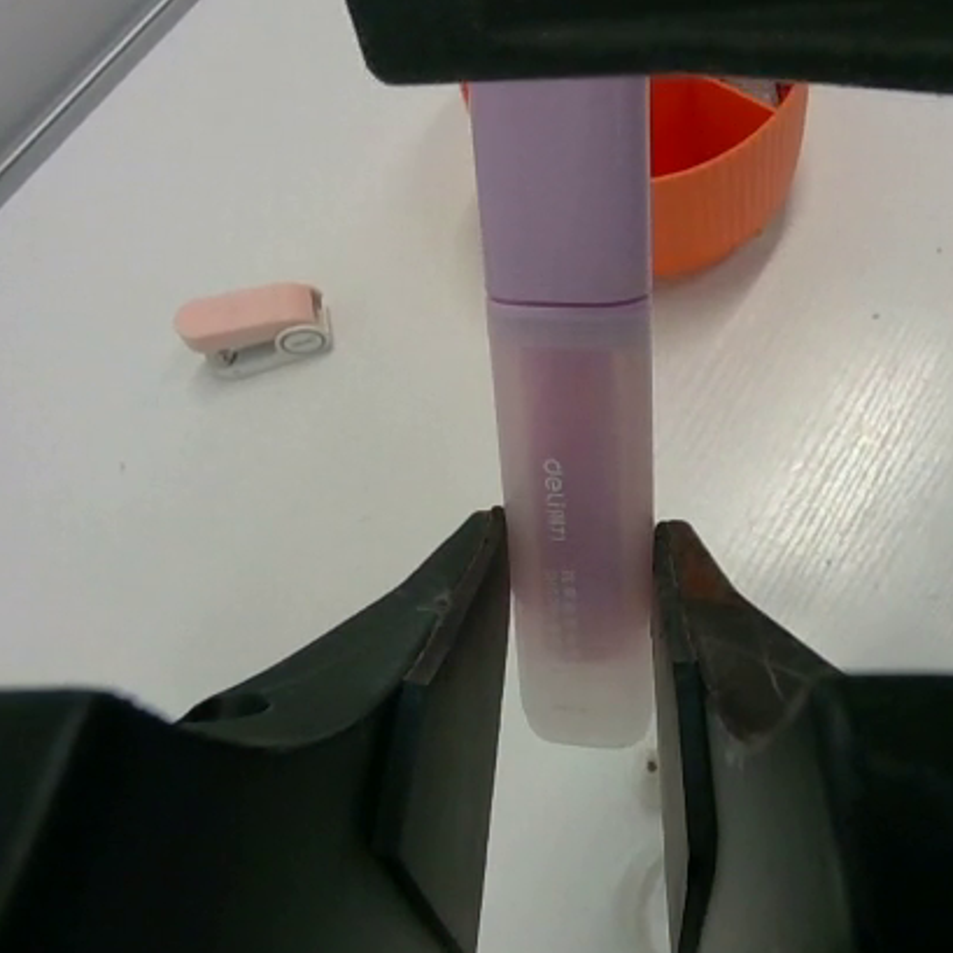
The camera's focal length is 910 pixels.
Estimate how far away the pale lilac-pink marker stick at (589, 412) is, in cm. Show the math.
Physical size ≈ 2.3 cm
Opposite edges: (497, 414), (651, 411)
Size in pixels = √((651 - 497)² + (414 - 411)²) = 154 px
Distance = focal length · physical size / size in pixels = 910 · 2.3 / 154 = 13.6 cm
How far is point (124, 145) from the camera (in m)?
0.52
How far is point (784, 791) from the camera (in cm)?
4.7
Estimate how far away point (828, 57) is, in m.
0.07
